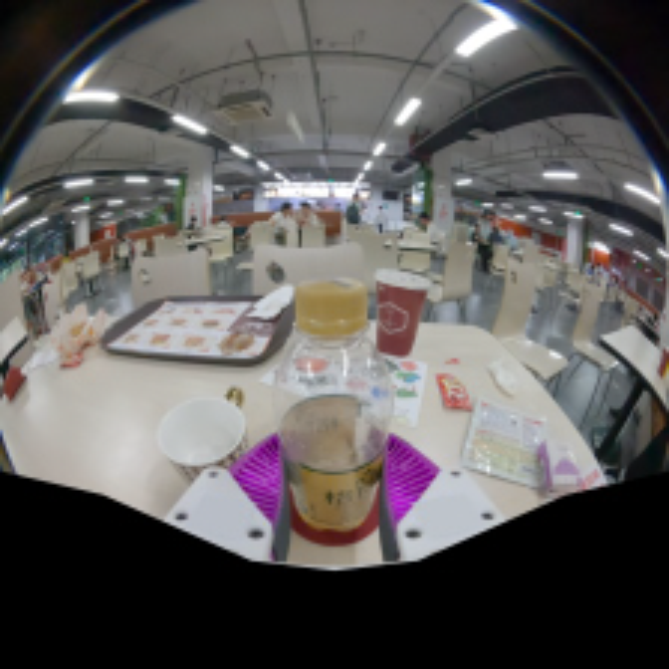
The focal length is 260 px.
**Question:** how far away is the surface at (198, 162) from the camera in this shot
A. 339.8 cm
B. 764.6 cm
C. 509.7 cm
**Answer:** C

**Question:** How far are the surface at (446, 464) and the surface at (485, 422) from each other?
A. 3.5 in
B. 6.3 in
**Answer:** A

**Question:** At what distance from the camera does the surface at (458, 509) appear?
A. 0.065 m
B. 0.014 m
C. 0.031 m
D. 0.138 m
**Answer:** A

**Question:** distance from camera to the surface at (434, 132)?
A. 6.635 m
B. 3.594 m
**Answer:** B

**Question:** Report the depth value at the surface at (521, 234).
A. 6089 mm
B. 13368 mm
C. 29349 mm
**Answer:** A

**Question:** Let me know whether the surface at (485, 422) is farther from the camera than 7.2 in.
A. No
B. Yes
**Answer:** B

